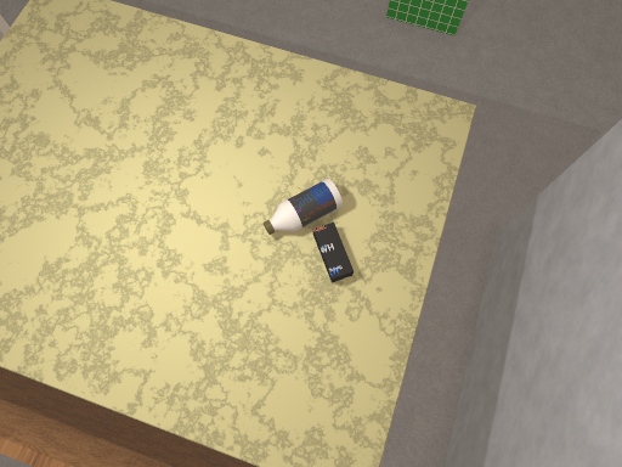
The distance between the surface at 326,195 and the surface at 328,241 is 9.7 centimeters.
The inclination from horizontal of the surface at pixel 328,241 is 0°.
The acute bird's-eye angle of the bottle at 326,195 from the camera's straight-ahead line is 59°.
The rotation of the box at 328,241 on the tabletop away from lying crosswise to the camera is 70°.
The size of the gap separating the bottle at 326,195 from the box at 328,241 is 1.5 centimeters.
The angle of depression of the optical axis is 70°.
